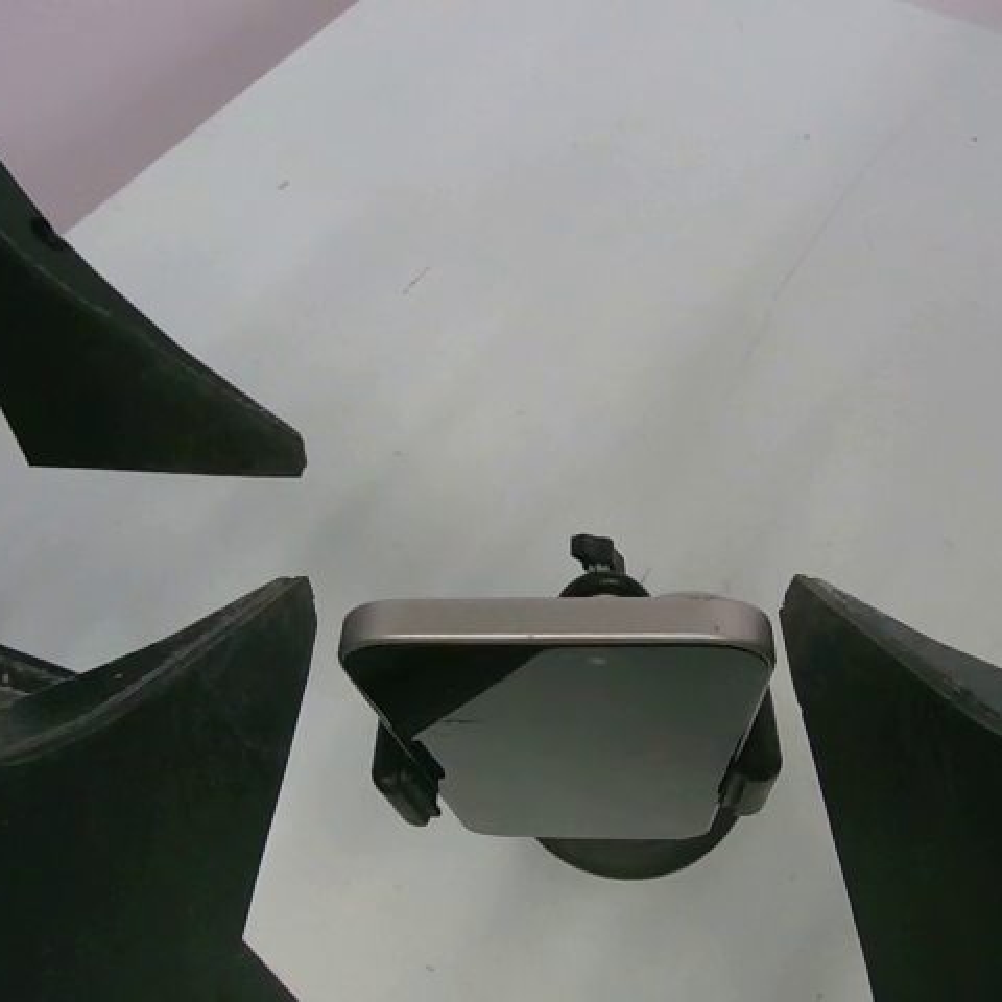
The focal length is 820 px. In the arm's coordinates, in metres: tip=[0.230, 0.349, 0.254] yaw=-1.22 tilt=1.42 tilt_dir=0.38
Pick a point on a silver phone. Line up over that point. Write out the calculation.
Silver phone: at (585, 731)
Spot straight below the gripper: (631, 821)
Error right in the image ≈ 0.005 m (measured in the arm's xy plane; from this camera angle, the point appears left of the landing spot)
Error up in the image ≈ -0.019 m (measured in the arm's xy plane; from this camera angle, the point appears above the landing spot)
Image right, in the arm's axes = (cos(yaw), sin(yaw)) = (cos(-1.22), sin(-1.22)) = (0.344, -0.939)
Image up, in the arm's axes = (-sin(yaw), cos(yaw)) = (0.939, 0.344)
Move = error right * image right + error up * image up = 0.005 * (0.344, -0.939) + (-0.019) * (0.939, 0.344) = (-0.016, -0.011) m
Target = tip + move = (0.230, 0.349) + (-0.016, -0.011) = (0.214, 0.338) m
Distance to move = sqrt((-0.016)^2 + (-0.011)^2) = 0.019 m
Lined up to begin with (within 0.02 m)? 0.019 < 0.02, so yes
